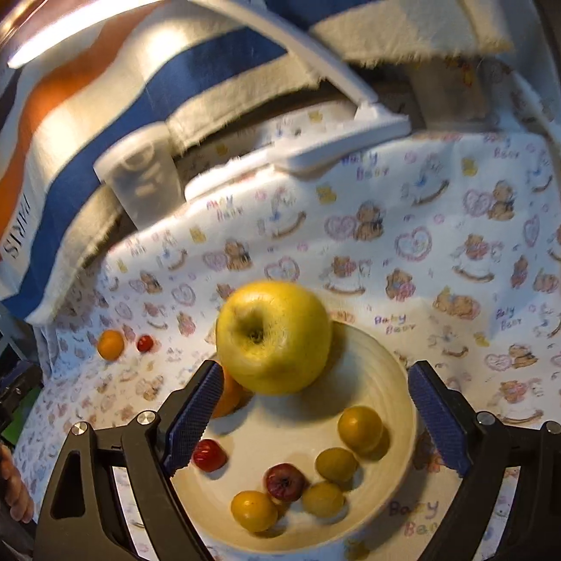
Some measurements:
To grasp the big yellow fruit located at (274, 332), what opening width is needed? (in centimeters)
It measures about 8.1 cm.
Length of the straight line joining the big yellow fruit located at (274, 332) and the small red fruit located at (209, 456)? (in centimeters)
I get 11.0 cm.
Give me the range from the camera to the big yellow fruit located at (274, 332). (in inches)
Estimated at 6.6 in.
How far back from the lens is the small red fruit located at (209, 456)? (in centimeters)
Approximately 15.6 cm.
